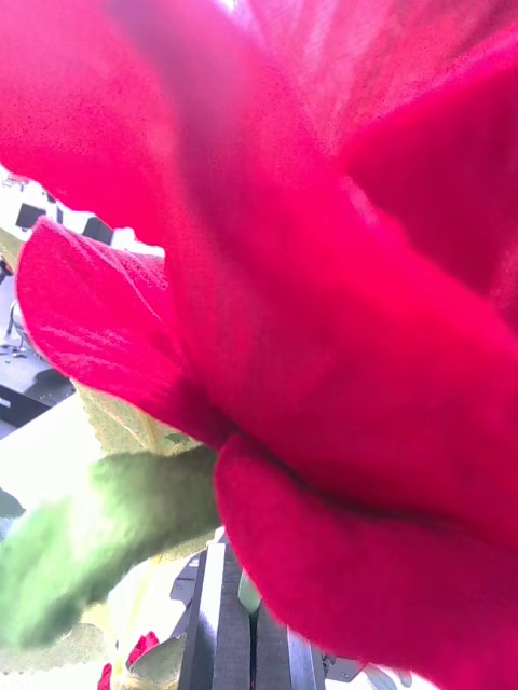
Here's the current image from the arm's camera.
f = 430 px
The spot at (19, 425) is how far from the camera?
Estimated at 80.9 in.

